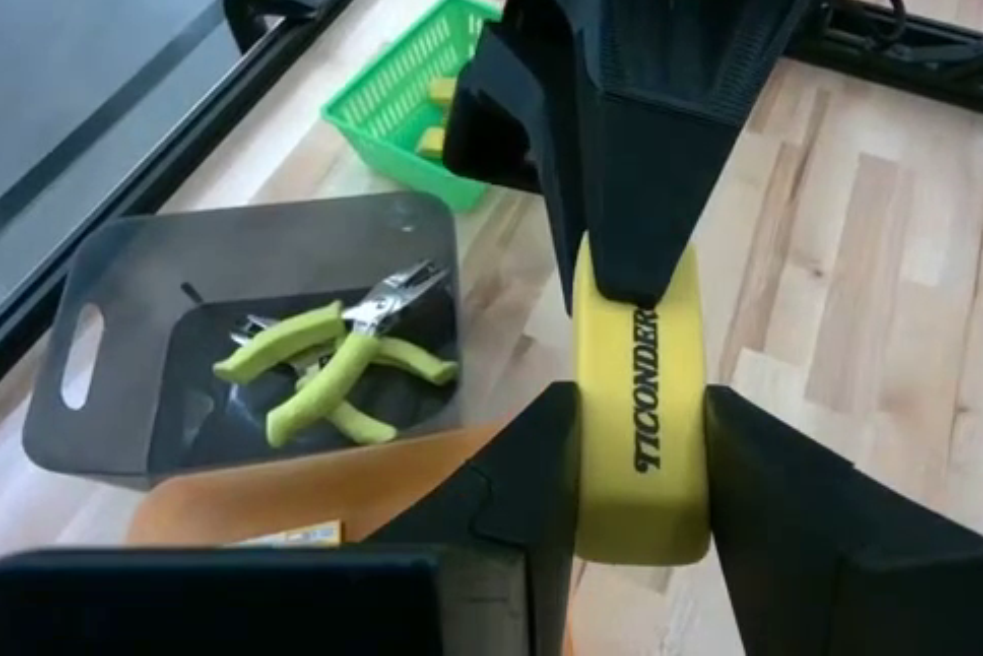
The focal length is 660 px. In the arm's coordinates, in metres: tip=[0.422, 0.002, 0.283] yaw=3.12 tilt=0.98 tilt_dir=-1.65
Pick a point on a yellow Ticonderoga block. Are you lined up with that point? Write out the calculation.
Yellow Ticonderoga block: at (638, 403)
Spot straight below the gripper: (639, 414)
Offset right in the picture: about -0.002 m
Offset up in the picture: about -0.004 m
Picture right, in the arm's axes = (cos(yaw), sin(yaw)) = (cos(3.12), sin(3.12)) = (-1.000, 0.022)
Picture up, in the arm's axes = (-sin(yaw), cos(yaw)) = (-0.022, -1.000)
Move = offset right * picture right + offset up * picture up = -0.002 * (-1.000, 0.022) + (-0.004) * (-0.022, -1.000) = (0.002, 0.004) m
Target = tip + move = (0.422, 0.002) + (0.002, 0.004) = (0.424, 0.006) m
Length of the move = sqrt(0.002^2 + 0.004^2) = 0.004 m
Lined up (within 0.02 m)? 0.004 < 0.02, so yes
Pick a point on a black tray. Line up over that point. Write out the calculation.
Black tray: at (126, 382)
Spot straight below the gripper: (639, 414)
Offset right in the picture: about -0.239 m
Offset up in the picture: about 0.122 m
Picture right, in the arm's axes = (cos(yaw), sin(yaw)) = (cos(3.12), sin(3.12)) = (-1.000, 0.022)
Picture up, in the arm's axes = (-sin(yaw), cos(yaw)) = (-0.022, -1.000)
Move = offset right * picture right + offset up * picture up = -0.239 * (-1.000, 0.022) + 0.122 * (-0.022, -1.000) = (0.236, -0.127) m
Target = tip + move = (0.422, 0.002) + (0.236, -0.127) = (0.658, -0.125) m
Length of the move = sqrt(0.236^2 + (-0.127)^2) = 0.268 m
Lined up before the move (within 0.02 m)? 0.268 >= 0.02, so no
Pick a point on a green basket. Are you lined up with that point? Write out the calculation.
Green basket: at (401, 90)
Spot straight below the gripper: (639, 414)
Offset right in the picture: about -0.124 m
Offset up in the picture: about 0.348 m
Picture right, in the arm's axes = (cos(yaw), sin(yaw)) = (cos(3.12), sin(3.12)) = (-1.000, 0.022)
Picture up, in the arm's axes = (-sin(yaw), cos(yaw)) = (-0.022, -1.000)
Move = offset right * picture right + offset up * picture up = -0.124 * (-1.000, 0.022) + 0.348 * (-0.022, -1.000) = (0.116, -0.351) m
Target = tip + move = (0.422, 0.002) + (0.116, -0.351) = (0.538, -0.349) m
Length of the move = sqrt(0.116^2 + (-0.351)^2) = 0.370 m
Lined up (within 0.02 m)? 0.370 >= 0.02, so no
